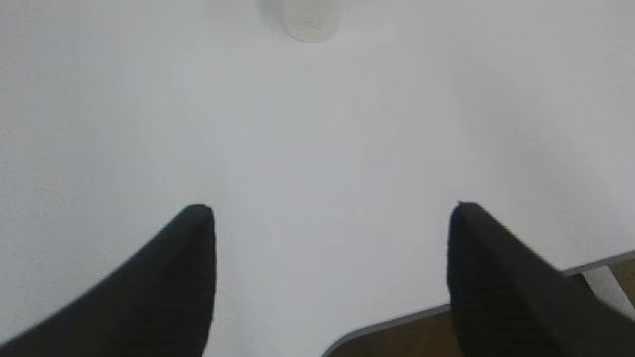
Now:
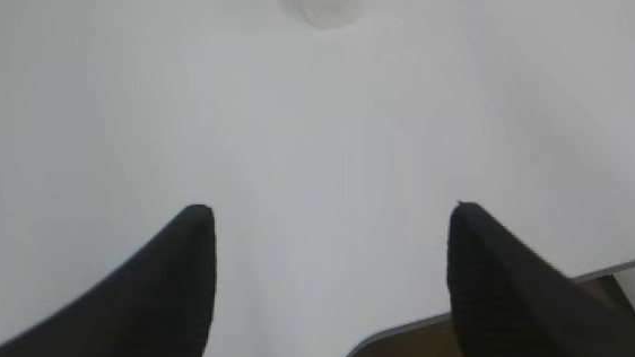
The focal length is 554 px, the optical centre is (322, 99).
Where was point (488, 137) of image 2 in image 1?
[463, 144]
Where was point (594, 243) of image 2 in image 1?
[563, 244]
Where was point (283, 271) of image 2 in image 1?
[268, 276]
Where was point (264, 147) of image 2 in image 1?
[250, 157]
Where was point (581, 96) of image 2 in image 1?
[550, 105]
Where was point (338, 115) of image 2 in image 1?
[320, 126]
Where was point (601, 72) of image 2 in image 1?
[569, 82]
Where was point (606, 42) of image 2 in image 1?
[573, 53]
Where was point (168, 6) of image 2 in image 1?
[155, 21]
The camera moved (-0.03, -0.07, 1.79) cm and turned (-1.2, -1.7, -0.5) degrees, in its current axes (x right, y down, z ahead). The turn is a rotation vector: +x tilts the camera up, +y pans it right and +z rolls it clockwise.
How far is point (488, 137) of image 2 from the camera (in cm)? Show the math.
In image 1: (463, 144)
Lens distortion: small
Without the rotation = (463, 144) rotated by (1.2, 1.7, 0.5) degrees = (480, 134)
Parallax in x = 480 - 488 = -8 px, too small to triangulate
Depth: about 42.3 cm
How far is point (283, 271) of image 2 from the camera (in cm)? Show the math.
In image 1: (268, 276)
Lens distortion: small
Without the rotation = (268, 276) rotated by (1.2, 1.7, 0.5) degrees = (283, 262)
Parallax in y = 262 - 271 = -9 px, too small to triangulate
Depth: about 35.5 cm
